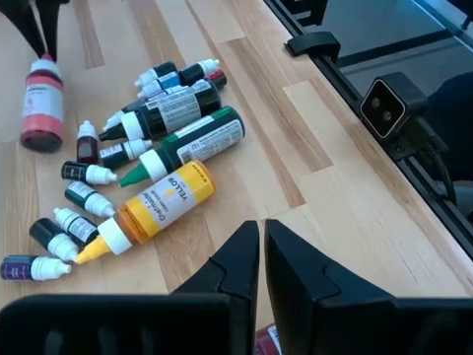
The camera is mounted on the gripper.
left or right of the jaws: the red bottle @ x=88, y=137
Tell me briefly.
Left, judging by the image.

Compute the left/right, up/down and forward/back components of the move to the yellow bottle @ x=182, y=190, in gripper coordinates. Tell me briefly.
It's 0.051 meters left, 0.039 meters down and 0.138 meters forward.

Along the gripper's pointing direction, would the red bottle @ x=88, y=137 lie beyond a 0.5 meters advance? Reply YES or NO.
NO.

